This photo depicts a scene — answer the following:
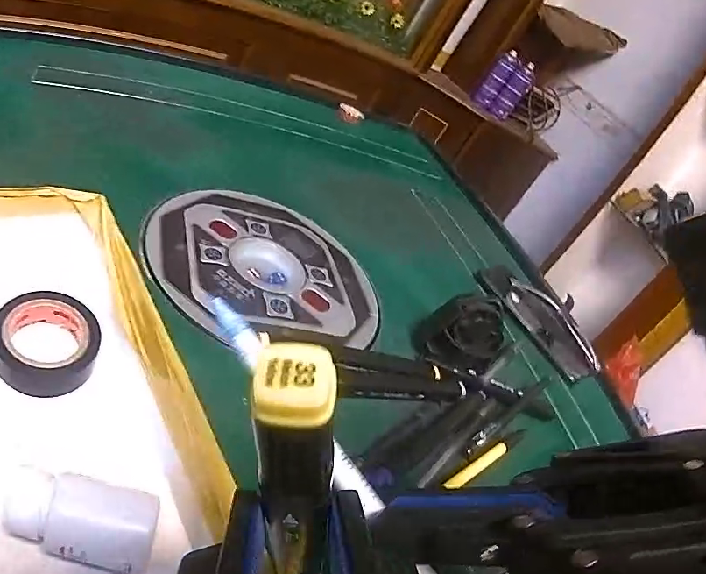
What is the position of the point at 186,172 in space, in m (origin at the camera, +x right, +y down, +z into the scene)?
(-0.144, -0.104, 0.452)

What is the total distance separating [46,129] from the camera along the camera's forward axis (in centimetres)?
40.3

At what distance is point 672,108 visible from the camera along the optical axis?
1241 mm

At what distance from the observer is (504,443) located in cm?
39.1

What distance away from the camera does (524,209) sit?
192.0 centimetres

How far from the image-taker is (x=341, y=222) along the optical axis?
522mm

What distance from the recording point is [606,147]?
1664 millimetres

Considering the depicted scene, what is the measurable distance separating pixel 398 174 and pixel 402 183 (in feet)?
0.068

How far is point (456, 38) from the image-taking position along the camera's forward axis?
1671 mm

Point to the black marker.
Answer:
(295,453)

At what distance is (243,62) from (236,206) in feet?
3.432

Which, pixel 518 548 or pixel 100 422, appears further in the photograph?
pixel 100 422

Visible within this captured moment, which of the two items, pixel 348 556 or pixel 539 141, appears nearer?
pixel 348 556

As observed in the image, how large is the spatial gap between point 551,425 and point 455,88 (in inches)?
57.03

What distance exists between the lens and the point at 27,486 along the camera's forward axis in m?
0.170

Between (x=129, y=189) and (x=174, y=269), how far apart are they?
0.094m

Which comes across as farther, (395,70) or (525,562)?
(395,70)

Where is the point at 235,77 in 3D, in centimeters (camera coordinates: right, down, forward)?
(-15.3, -29.2, 69.1)
